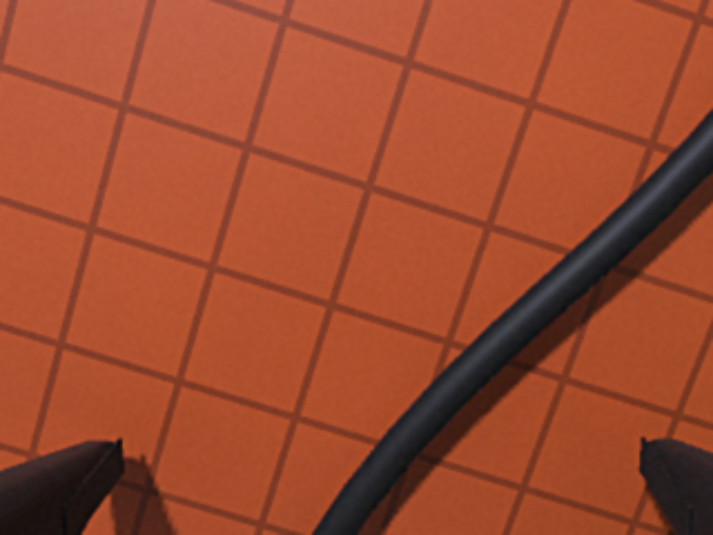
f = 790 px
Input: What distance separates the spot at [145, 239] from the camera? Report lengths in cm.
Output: 13.5 centimetres
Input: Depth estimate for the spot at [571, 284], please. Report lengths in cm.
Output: 12.6 centimetres
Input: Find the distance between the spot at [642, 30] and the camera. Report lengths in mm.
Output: 126 millimetres
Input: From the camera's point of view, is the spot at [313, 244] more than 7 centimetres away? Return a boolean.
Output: true
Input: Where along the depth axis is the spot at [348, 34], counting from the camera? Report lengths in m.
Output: 0.128 metres
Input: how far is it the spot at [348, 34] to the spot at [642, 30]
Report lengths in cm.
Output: 4.8 centimetres
